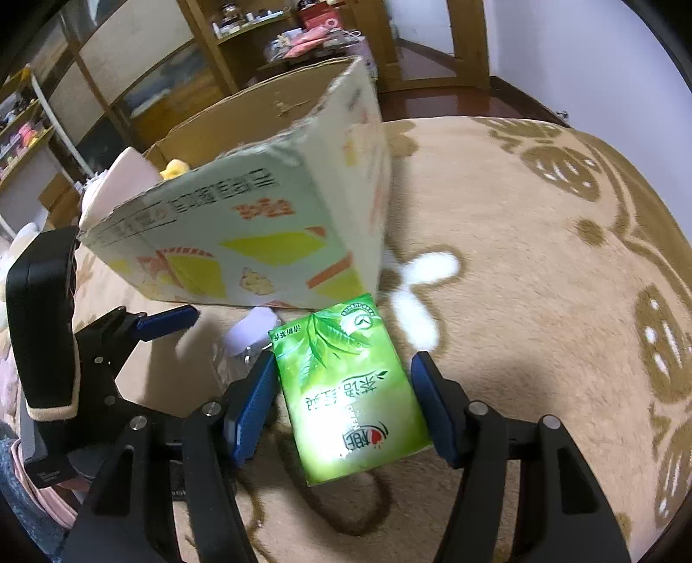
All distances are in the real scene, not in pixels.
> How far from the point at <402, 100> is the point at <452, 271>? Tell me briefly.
About 167.1 cm.
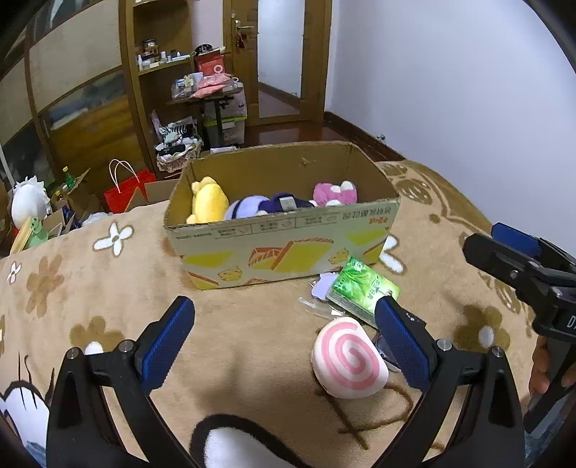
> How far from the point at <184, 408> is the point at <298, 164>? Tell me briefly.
About 34.2 cm.
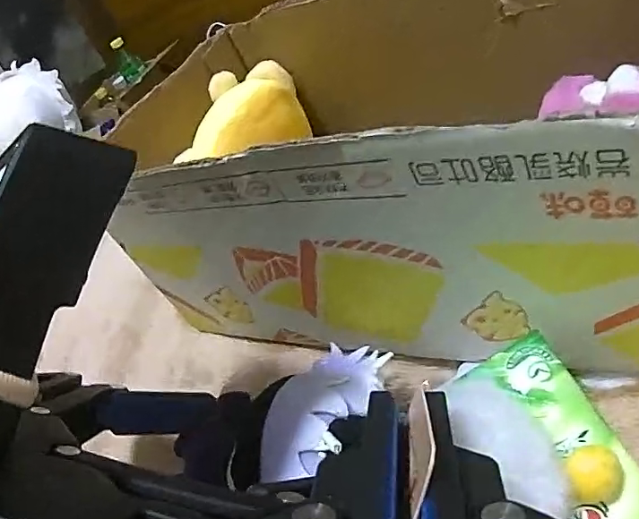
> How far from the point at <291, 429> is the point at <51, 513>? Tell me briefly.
About 8.7 cm.
